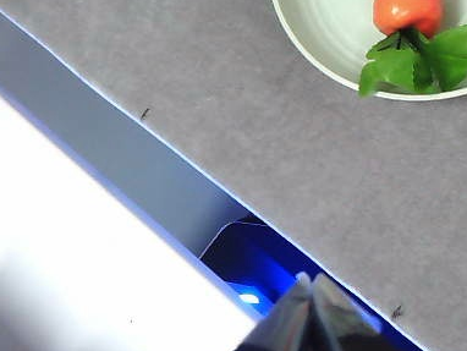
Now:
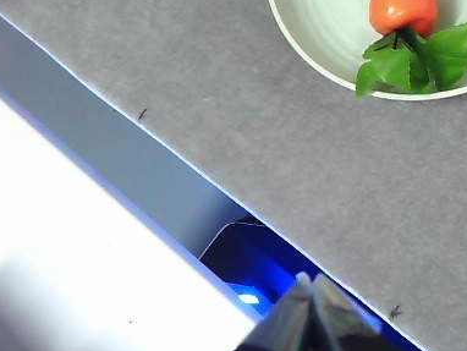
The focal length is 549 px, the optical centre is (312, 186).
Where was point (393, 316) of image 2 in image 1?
[394, 316]
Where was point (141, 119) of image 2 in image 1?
[143, 118]
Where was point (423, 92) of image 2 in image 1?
[426, 92]
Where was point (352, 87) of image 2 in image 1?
[355, 87]
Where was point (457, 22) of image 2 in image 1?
[461, 23]
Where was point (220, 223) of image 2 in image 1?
[221, 222]
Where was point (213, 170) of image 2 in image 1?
[215, 170]
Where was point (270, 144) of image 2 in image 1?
[273, 144]
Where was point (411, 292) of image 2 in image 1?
[413, 293]
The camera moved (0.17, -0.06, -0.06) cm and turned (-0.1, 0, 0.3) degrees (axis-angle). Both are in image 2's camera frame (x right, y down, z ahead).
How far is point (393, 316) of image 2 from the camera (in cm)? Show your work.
Same point in image 1: (394, 316)
Lens distortion: small
Corrected for the turn = (394, 316) rotated by (0.1, 0, -0.3) degrees = (395, 315)
Disparity in x = 395 - 393 = 2 px, too small to triangulate
Depth by eye ≈ 32.4 cm
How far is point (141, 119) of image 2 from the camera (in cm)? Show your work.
Same point in image 1: (143, 118)
Lens distortion: small
Corrected for the turn = (143, 118) rotated by (0.1, 0, -0.3) degrees = (143, 118)
Disparity in x = 143 - 141 = 2 px, too small to triangulate
Depth by eye ≈ 38.5 cm
